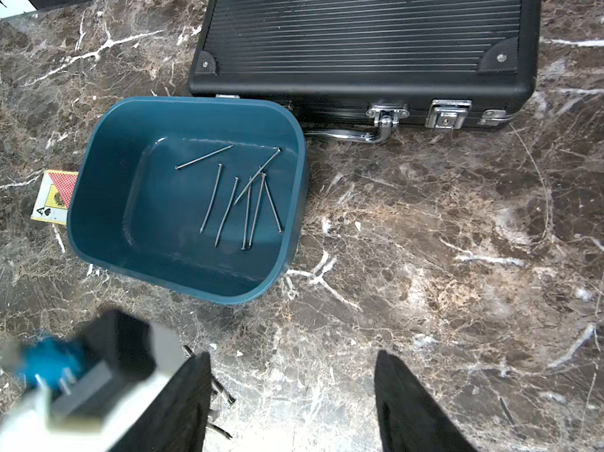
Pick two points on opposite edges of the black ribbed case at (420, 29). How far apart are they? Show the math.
Real size ~ 28.8 cm
Edges: (203, 24), (538, 32)
Apparent size = sqrt((538 - 203)**2 + (32 - 24)**2) = 335 px
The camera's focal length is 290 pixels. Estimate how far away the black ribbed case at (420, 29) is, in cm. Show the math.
Distance from the camera = focal length * real size / apparent size = 290 * 28.8 / 335 = 24.9 cm
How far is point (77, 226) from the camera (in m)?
0.301
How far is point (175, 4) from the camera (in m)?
0.415
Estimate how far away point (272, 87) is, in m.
0.263
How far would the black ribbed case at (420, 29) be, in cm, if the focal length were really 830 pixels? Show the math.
Distance from the camera = focal length * real size / apparent size = 830 * 28.8 / 335 = 71.4 cm
